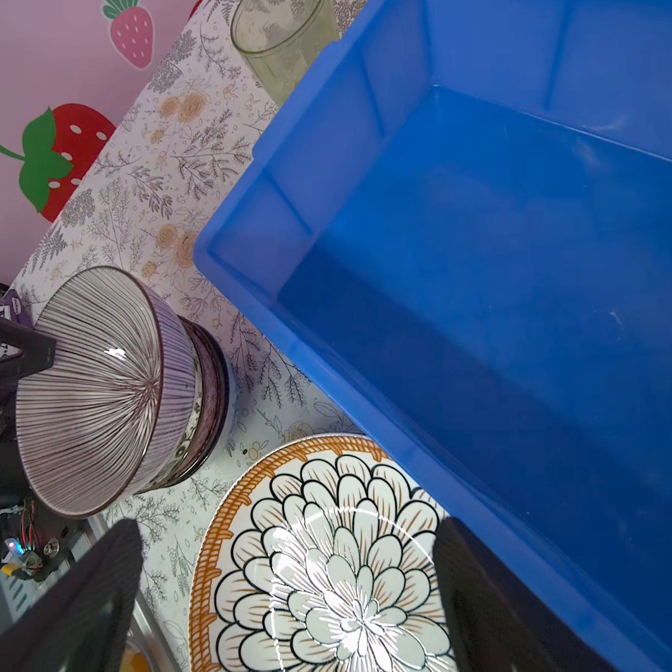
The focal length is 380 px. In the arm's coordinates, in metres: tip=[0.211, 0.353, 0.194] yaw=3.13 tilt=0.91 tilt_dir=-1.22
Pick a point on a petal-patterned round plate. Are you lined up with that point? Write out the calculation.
Petal-patterned round plate: at (314, 579)
Spot straight below the gripper: (394, 504)
Offset right in the image ≈ -0.057 m
Offset up in the image ≈ -0.043 m
Image right, in the arm's axes = (cos(yaw), sin(yaw)) = (cos(3.13), sin(3.13)) = (-1.000, 0.012)
Image up, in the arm's axes = (-sin(yaw), cos(yaw)) = (-0.012, -1.000)
Move = offset right × image right + offset up × image up = -0.057 × (-1.000, 0.012) + (-0.043) × (-0.012, -1.000) = (0.058, 0.042) m
New position = tip + move = (0.211, 0.353) + (0.058, 0.042) = (0.269, 0.395) m
Distance to move = √(0.058² + 0.042²) = 0.072 m
Lined up (within 0.02 m)? 0.072 ≥ 0.02, so no
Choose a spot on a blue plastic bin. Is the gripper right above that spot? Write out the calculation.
Blue plastic bin: at (519, 229)
Spot straight below the gripper: (394, 504)
Offset right in the image ≈ 0.101 m
Offset up in the image ≈ 0.161 m
Image right, in the arm's axes = (cos(yaw), sin(yaw)) = (cos(3.13), sin(3.13)) = (-1.000, 0.012)
Image up, in the arm's axes = (-sin(yaw), cos(yaw)) = (-0.012, -1.000)
Move = offset right × image right + offset up × image up = 0.101 × (-1.000, 0.012) + 0.161 × (-0.012, -1.000) = (-0.103, -0.160) m
New position = tip + move = (0.211, 0.353) + (-0.103, -0.160) = (0.108, 0.193) m
Distance to move = √((-0.103)² + (-0.160)²) = 0.190 m
Lined up (within 0.02 m)? 0.190 ≥ 0.02, so no
